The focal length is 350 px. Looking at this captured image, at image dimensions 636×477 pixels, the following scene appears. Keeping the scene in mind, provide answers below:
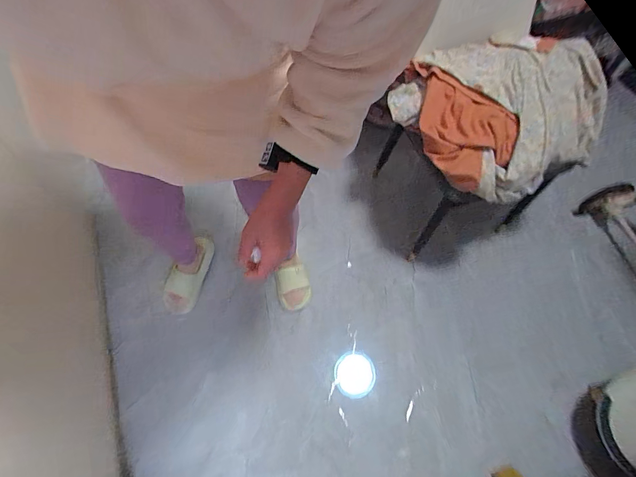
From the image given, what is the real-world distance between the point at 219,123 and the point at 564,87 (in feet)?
2.316

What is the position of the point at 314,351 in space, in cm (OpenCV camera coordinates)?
(-1.2, 34.6, 106.3)

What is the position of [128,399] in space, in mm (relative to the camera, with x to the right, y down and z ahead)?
(-535, 454, 979)

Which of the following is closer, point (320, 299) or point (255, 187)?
point (255, 187)

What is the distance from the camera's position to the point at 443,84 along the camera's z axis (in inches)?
30.77

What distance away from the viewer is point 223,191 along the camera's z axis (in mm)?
1252

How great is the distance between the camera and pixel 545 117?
2.245ft

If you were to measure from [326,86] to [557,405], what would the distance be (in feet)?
3.700

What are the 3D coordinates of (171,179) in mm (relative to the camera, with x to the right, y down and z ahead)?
(-231, -94, 546)

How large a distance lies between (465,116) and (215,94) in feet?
1.723

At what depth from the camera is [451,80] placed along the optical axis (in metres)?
0.775

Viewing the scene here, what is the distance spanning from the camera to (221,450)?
93.3 cm

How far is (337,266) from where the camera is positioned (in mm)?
1165

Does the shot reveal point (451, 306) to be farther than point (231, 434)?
Yes

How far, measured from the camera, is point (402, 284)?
1.143m

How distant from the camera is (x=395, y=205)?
1129 millimetres

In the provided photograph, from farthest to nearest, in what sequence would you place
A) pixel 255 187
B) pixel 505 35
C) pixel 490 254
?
pixel 490 254 → pixel 505 35 → pixel 255 187

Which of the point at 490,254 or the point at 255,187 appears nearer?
the point at 255,187

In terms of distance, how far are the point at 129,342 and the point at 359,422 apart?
2.385 ft

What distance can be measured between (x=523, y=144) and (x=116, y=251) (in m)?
1.230

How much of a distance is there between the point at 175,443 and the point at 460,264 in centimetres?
101.7

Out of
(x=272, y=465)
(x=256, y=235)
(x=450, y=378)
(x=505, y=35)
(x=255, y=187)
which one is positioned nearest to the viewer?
(x=256, y=235)

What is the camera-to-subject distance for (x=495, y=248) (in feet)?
3.764
